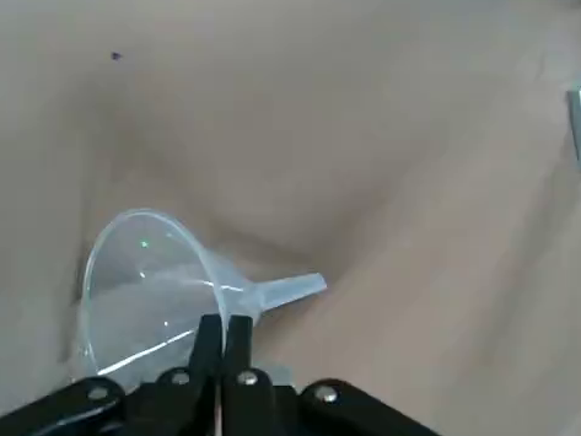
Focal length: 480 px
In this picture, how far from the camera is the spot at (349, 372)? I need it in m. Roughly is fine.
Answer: ~0.33 m
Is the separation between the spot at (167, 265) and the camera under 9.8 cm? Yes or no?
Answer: no
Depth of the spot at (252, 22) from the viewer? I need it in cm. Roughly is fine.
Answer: ~22 cm
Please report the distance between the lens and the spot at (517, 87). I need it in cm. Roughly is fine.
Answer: ~34 cm
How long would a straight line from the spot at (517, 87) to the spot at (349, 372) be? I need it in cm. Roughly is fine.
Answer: ~23 cm
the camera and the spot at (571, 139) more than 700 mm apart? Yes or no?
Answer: no
